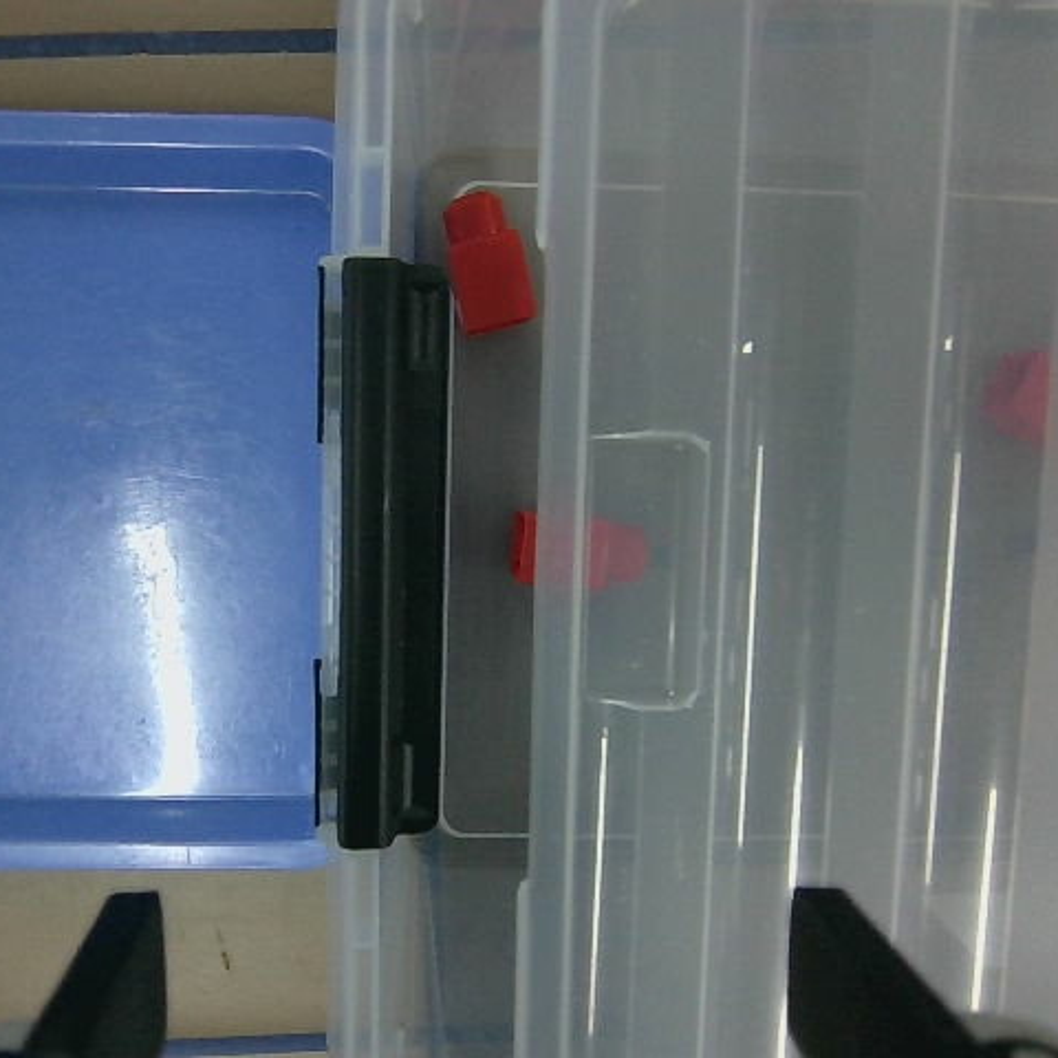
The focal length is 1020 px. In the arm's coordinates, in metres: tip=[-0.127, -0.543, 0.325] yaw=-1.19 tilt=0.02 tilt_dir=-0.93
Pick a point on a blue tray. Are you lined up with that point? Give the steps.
Blue tray: pixel (40, 318)
Spot straight below the gripper: (431, 667)
Offset right in the image ≈ -0.170 m
Offset up in the image ≈ 0.125 m
Image right, in the arm's axes = (cos(yaw), sin(yaw)) = (cos(-1.19), sin(-1.19)) = (0.372, -0.928)
Image up, in the arm's axes = (-sin(yaw), cos(yaw)) = (0.928, 0.372)
Move = offset right × image right + offset up × image up = -0.170 × (0.372, -0.928) + 0.125 × (0.928, 0.372) = (0.053, 0.204) m
Target = tip + move = (-0.127, -0.543) + (0.053, 0.204) = (-0.074, -0.339) m
Length of the move = √(0.053² + 0.204²) = 0.211 m
Lined up (within 0.02 m)? 0.211 ≥ 0.02, so no
